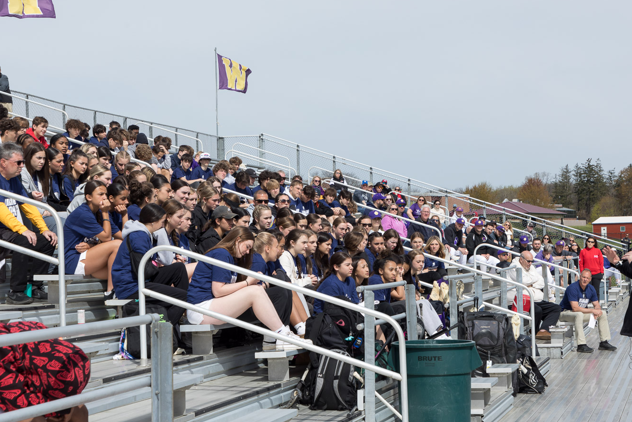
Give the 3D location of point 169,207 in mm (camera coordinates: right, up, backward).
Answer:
(-1499, 36, -7092)

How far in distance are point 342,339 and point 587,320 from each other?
26.4 feet

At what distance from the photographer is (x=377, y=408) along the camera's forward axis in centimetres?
595

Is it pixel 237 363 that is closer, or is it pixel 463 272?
pixel 237 363

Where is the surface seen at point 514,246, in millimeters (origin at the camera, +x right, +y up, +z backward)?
(5972, -1080, -20457)

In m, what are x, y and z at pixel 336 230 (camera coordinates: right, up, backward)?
(0.34, -0.31, -11.13)

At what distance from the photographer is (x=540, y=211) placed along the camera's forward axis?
7897 centimetres

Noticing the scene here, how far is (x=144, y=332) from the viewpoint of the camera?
5.75m

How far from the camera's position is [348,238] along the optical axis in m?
8.54

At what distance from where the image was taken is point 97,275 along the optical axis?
22.6ft

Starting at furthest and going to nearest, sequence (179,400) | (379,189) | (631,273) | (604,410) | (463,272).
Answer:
(379,189), (463,272), (604,410), (631,273), (179,400)

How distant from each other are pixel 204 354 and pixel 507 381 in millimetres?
4074

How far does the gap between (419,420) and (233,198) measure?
512cm

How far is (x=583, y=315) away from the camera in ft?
39.5

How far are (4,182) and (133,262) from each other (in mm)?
1647

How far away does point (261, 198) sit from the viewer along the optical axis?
11.4m

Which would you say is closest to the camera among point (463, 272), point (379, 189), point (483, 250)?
point (463, 272)

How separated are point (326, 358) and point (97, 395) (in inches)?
131

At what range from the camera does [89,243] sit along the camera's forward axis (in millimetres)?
7106

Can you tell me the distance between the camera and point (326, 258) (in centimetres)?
921

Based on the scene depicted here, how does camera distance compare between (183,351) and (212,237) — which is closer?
(183,351)

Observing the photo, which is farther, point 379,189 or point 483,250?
point 379,189

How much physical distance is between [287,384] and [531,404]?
12.3 ft
